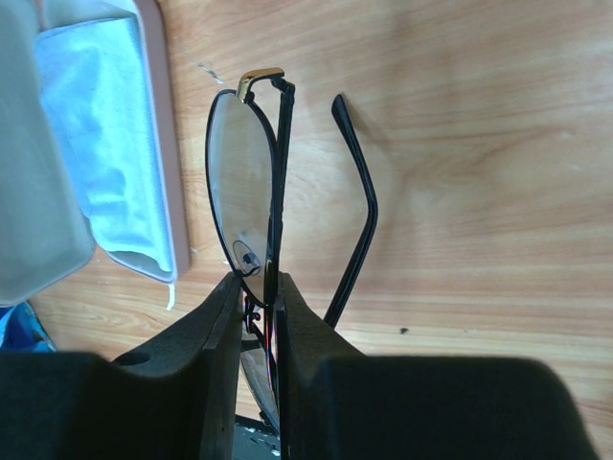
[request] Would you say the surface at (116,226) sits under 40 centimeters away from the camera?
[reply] yes
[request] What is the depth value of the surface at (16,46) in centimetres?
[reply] 19.5 centimeters
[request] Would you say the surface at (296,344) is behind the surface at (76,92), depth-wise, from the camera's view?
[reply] no
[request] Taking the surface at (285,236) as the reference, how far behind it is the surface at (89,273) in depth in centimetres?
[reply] 11.3 centimeters
